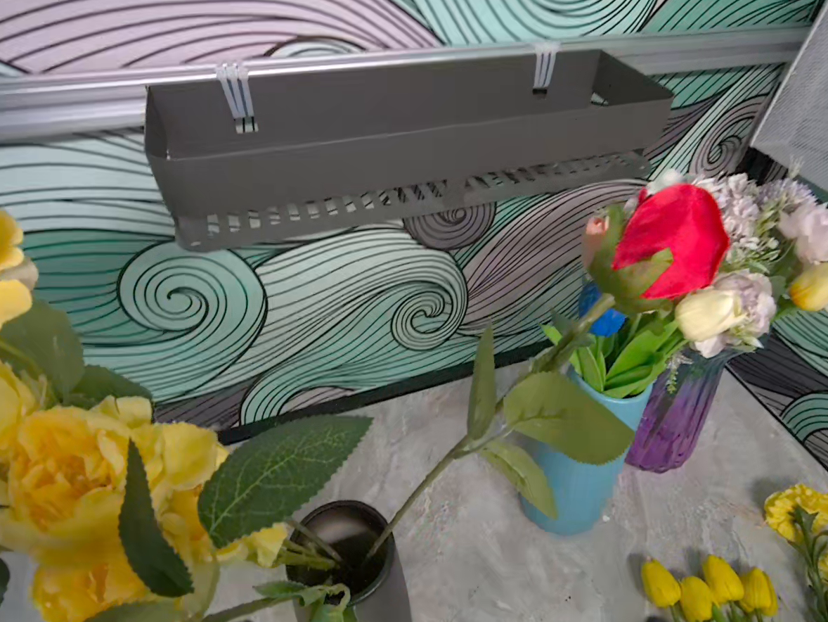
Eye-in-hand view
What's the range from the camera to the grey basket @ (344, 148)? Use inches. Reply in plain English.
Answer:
In this image, the depth of the grey basket @ (344, 148) is roughly 12.1 in.
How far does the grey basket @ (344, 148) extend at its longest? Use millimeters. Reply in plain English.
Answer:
Based on the photo, the length of the grey basket @ (344, 148) is estimated at 382 mm.
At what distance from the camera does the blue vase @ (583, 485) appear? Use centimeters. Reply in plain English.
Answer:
Relative to the camera, the blue vase @ (583, 485) sits at a depth of 48.3 cm.
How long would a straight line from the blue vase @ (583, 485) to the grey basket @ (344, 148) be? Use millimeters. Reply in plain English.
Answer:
The vector from the blue vase @ (583, 485) to the grey basket @ (344, 148) has a length of 366 mm.
